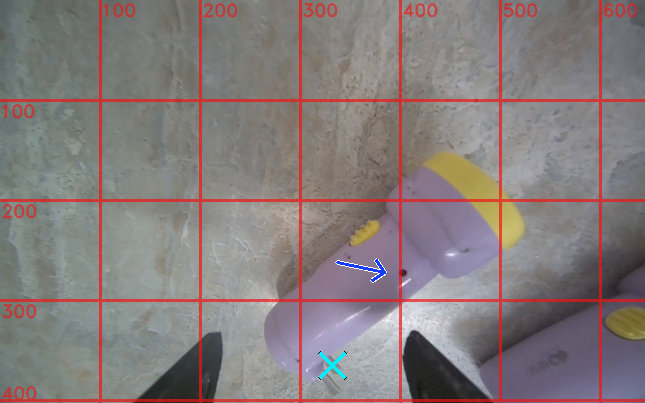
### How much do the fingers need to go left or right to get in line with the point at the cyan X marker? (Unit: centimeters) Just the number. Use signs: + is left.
-1.3

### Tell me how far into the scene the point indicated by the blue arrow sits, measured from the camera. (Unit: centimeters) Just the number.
9.6

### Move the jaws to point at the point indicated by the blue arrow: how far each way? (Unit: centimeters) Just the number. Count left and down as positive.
(-3.0, -2.3)

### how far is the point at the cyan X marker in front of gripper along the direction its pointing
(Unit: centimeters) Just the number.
2.8

